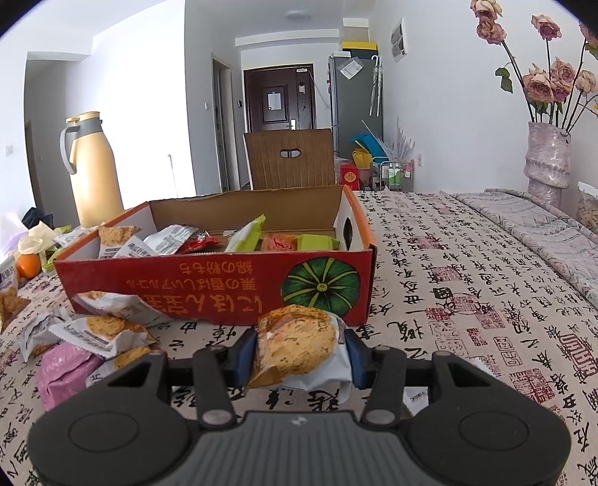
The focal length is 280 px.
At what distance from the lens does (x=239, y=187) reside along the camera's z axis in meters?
4.121

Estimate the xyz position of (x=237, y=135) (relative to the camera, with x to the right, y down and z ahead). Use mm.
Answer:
(-964, -2076, 3884)

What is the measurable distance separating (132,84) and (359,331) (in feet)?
10.925

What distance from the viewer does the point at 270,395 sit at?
167 mm

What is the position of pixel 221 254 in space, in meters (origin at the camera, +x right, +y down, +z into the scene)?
(-0.056, -0.011, 0.194)

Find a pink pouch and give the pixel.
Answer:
(64, 369)

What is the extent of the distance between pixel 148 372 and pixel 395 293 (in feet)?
0.778

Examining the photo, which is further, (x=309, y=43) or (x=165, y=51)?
(x=309, y=43)

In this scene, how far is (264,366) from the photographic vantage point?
11.6 cm

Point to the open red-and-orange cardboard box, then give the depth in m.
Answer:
(209, 287), 0.210 m

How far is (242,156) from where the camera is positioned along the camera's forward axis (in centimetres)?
421.2

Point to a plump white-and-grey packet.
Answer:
(299, 348)

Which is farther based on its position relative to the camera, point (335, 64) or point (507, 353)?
point (335, 64)

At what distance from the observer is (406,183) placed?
193.3 centimetres

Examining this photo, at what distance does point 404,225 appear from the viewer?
0.435m

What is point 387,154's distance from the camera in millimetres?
2111

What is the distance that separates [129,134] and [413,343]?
328.8cm

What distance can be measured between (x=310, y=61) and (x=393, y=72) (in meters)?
2.477

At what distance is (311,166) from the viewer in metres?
1.172
